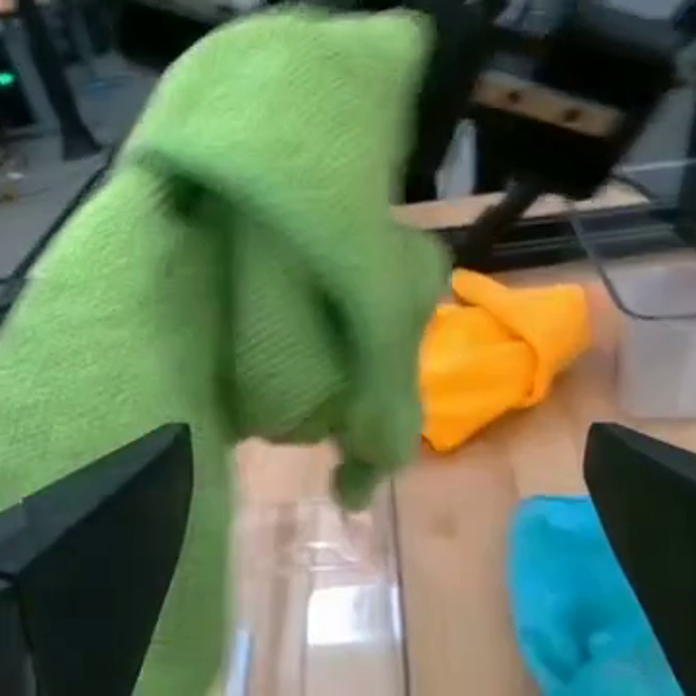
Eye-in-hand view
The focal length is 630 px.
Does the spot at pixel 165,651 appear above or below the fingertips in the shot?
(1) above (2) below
2

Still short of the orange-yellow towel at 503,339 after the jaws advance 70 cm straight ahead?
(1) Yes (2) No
2

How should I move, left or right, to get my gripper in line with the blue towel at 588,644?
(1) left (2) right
2

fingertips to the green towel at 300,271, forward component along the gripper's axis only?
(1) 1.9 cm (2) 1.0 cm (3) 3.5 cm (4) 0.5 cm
3

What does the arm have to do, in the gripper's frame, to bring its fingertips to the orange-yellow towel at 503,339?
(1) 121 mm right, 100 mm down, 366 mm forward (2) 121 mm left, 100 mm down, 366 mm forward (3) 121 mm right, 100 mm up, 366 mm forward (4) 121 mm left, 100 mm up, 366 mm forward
1

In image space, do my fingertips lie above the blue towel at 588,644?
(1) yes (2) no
1

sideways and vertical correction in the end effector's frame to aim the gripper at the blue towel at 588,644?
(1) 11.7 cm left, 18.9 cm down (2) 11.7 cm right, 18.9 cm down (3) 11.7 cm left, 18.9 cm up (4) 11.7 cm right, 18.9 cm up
2

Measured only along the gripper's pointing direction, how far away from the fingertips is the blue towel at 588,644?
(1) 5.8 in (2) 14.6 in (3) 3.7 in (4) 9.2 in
1

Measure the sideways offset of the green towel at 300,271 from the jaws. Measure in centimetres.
1.7 cm left.

